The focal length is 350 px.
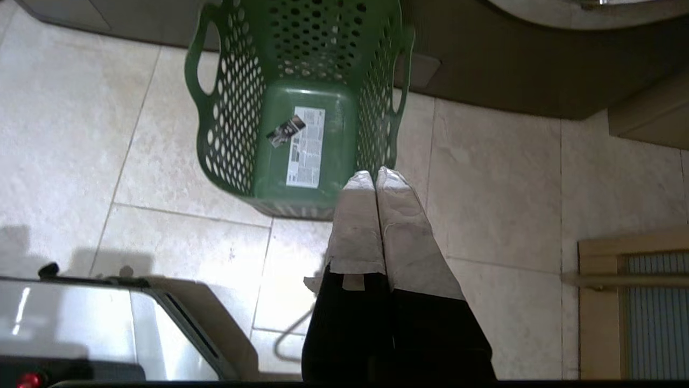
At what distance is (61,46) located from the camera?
0.806 m

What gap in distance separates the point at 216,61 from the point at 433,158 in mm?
573

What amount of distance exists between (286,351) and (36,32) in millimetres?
925

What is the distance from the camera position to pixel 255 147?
781 mm

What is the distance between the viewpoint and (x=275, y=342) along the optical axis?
27.80 inches

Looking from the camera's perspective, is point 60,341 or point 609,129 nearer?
point 60,341

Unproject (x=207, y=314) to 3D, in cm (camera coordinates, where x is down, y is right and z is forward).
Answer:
(25.0, -28.0, 70.3)

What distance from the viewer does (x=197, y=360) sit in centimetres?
45.8

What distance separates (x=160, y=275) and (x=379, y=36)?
2.112 ft

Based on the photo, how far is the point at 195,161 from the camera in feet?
2.547

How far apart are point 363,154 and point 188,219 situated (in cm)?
39.8

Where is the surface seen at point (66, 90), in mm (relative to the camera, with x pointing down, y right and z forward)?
(-229, -632, 783)

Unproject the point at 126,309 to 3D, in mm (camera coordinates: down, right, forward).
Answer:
(156, -290, 457)

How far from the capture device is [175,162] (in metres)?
0.771

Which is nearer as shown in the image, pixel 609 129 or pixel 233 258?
pixel 233 258

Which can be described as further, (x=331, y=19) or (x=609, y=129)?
(x=609, y=129)

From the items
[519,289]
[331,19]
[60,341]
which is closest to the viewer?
[60,341]

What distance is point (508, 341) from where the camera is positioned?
76.5 cm

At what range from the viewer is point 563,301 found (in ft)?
2.623

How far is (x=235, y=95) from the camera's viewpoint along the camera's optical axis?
23.79 inches

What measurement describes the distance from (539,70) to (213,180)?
671mm

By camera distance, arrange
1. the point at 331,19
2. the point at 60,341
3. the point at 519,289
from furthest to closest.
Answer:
the point at 519,289 > the point at 331,19 > the point at 60,341

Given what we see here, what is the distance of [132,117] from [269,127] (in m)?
0.310
